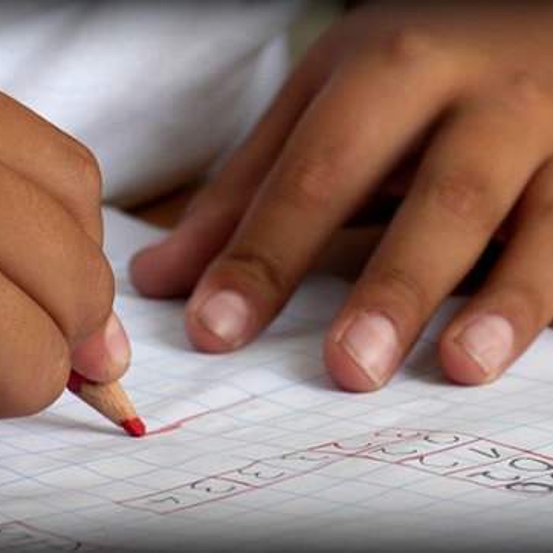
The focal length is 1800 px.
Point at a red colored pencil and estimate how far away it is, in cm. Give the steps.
Pixel: (107, 402)
Opposite edges: (71, 376), (144, 430)
Size in the image = sqrt((144 - 71)**2 + (430 - 376)**2) = 91 px
Physical size ~ 1.5 cm
Distance from the camera = focal length * physical size / size in the image = 1800 * 1.5 / 91 = 29.7 cm
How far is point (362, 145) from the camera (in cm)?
36.5
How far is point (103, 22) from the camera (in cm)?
41.9
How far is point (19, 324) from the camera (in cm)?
27.0
